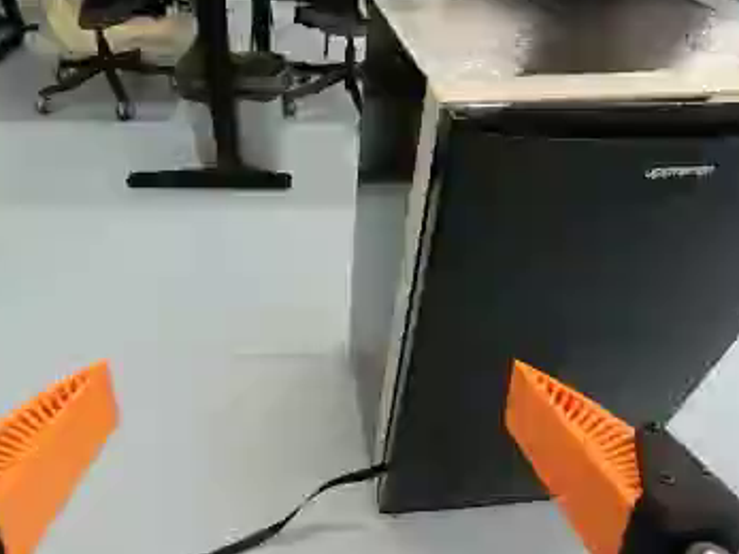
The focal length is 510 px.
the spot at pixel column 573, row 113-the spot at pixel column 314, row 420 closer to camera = the spot at pixel column 573, row 113
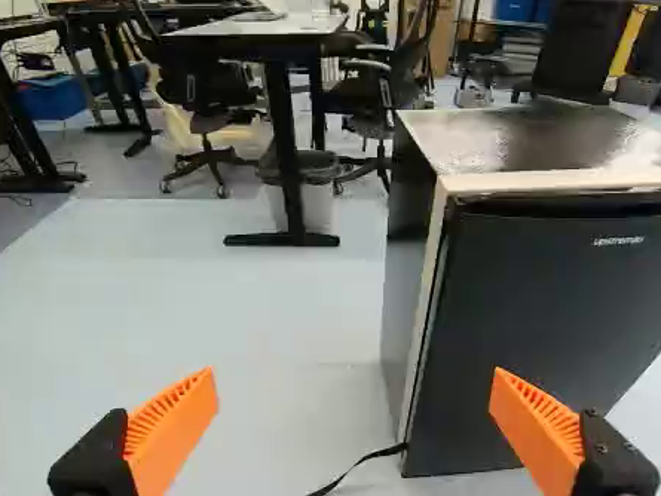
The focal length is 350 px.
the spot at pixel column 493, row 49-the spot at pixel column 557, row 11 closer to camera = the spot at pixel column 557, row 11
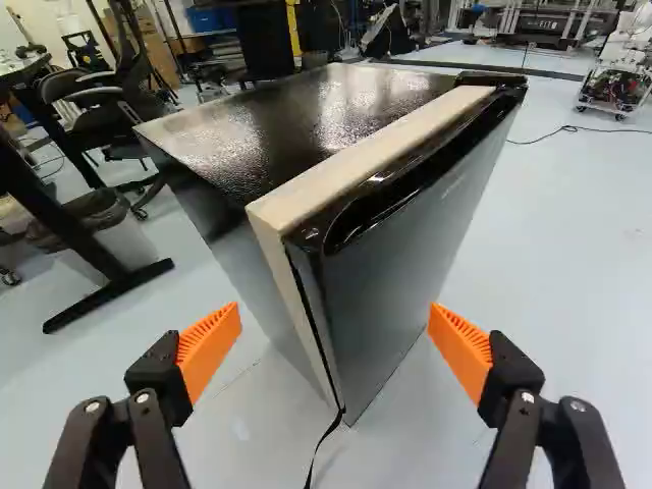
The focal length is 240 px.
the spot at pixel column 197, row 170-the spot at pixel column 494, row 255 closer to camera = the spot at pixel column 197, row 170
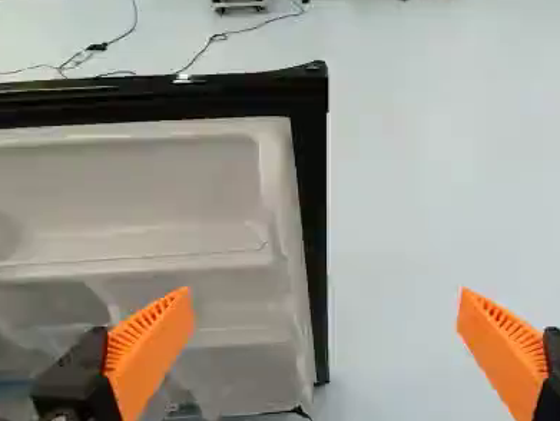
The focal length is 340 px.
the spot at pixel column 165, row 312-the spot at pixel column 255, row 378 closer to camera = the spot at pixel column 165, row 312
